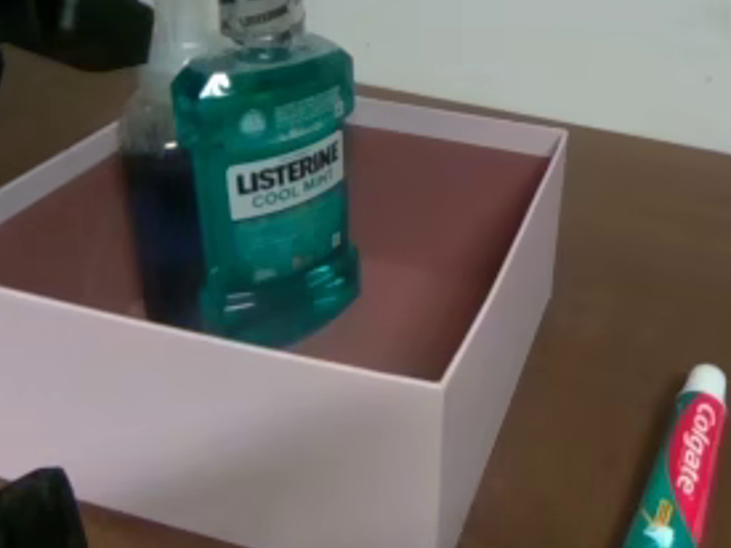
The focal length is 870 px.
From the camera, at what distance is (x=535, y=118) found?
0.640 meters

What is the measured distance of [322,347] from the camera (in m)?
0.410

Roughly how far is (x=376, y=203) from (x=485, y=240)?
59 millimetres

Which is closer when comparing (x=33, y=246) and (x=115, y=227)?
(x=33, y=246)

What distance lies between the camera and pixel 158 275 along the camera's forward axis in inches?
15.97

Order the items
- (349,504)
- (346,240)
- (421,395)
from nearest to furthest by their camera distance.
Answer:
(421,395)
(349,504)
(346,240)

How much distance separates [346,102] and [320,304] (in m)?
0.093

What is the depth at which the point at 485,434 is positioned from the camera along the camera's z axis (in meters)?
0.329

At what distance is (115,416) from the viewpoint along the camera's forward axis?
30.2cm

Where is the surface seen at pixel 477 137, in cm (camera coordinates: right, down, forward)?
(5.2, -6.3, 38.9)

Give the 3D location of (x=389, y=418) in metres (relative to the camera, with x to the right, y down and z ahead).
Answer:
(0.008, 0.042, 0.257)

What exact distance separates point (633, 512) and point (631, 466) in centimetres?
2.3

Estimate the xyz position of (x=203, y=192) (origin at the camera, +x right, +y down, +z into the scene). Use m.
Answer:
(-0.064, -0.034, 0.363)

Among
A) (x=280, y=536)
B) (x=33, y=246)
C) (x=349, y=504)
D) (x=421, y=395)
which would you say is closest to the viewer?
(x=421, y=395)

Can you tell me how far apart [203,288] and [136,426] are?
0.321ft

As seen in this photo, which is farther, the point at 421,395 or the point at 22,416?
the point at 22,416

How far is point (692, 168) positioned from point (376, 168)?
10.29 inches

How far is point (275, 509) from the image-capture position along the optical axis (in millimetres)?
299

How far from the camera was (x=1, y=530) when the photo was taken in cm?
8.9

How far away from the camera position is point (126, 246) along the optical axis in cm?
43.3

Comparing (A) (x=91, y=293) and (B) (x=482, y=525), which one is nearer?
(B) (x=482, y=525)

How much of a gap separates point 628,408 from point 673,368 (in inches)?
1.51

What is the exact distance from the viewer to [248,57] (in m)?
0.347
